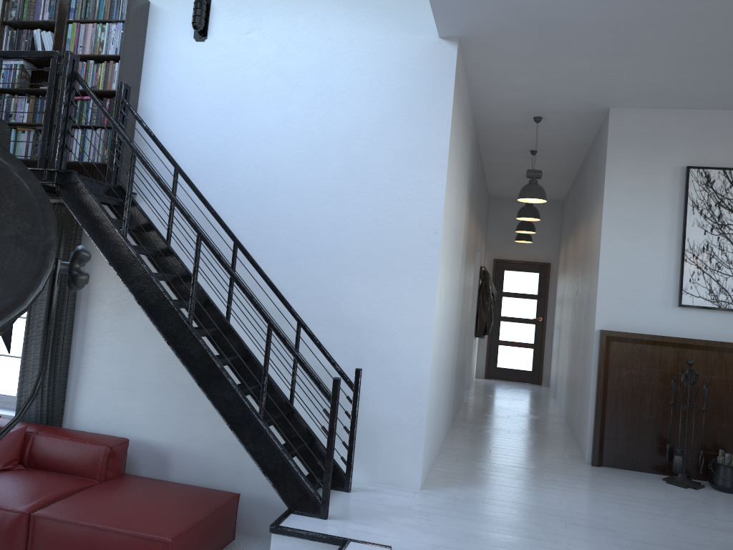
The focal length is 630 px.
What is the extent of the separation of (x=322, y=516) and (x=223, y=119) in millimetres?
3072

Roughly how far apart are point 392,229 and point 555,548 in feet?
7.62

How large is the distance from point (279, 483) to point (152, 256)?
199cm

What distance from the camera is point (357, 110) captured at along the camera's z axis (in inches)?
191

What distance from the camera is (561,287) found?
10.2 m

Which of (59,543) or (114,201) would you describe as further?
(114,201)

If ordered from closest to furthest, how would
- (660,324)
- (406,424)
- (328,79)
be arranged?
(406,424), (328,79), (660,324)

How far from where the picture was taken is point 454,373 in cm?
670

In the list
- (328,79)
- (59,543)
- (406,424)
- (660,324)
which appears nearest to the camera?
(59,543)

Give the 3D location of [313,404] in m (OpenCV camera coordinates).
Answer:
(-0.40, 1.15, 4.73)

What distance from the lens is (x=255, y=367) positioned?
455cm

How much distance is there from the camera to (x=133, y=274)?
13.8 ft

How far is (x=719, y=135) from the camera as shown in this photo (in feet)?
18.9

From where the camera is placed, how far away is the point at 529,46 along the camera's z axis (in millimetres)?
4756

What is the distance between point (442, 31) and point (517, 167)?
4.66 meters

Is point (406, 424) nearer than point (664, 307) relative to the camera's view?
Yes

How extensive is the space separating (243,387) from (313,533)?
1.08 m

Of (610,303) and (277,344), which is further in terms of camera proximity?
(610,303)

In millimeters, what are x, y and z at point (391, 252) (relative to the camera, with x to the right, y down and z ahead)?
(183, 21, 4695)

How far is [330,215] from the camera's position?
483 centimetres

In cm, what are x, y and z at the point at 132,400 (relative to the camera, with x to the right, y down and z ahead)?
(-186, 120, 506)

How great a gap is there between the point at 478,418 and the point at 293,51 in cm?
475

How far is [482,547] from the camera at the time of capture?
3562mm
